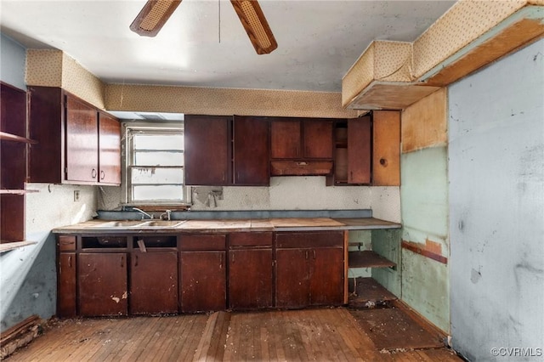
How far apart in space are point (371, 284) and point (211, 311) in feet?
6.56

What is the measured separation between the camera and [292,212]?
3385 millimetres

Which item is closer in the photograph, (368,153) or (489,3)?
(489,3)

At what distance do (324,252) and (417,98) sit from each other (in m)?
1.84

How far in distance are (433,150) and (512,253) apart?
3.45 ft

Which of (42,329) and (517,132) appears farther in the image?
(42,329)

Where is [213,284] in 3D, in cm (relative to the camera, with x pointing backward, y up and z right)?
(-262, -108, -61)

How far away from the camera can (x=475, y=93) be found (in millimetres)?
1865

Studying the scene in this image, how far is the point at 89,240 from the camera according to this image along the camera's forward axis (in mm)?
2588

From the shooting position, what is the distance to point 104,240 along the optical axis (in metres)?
2.60

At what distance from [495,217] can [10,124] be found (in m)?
3.90

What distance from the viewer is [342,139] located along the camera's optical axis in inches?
127

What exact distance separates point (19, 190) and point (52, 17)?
1382 mm

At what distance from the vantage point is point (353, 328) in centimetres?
236

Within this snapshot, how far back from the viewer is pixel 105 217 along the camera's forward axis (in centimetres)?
321

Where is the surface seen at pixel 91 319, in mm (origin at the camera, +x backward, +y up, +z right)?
(-2500, -1389, -1805)

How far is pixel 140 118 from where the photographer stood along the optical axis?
324 cm

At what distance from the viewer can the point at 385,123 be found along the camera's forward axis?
9.76 ft

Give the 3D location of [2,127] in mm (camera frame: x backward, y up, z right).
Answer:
(-2146, 456, -2308)

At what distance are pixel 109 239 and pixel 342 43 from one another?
2924mm

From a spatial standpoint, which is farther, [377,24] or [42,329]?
[42,329]

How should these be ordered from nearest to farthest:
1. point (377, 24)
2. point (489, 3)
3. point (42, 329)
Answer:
point (489, 3)
point (377, 24)
point (42, 329)

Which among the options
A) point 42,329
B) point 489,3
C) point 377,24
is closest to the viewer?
point 489,3
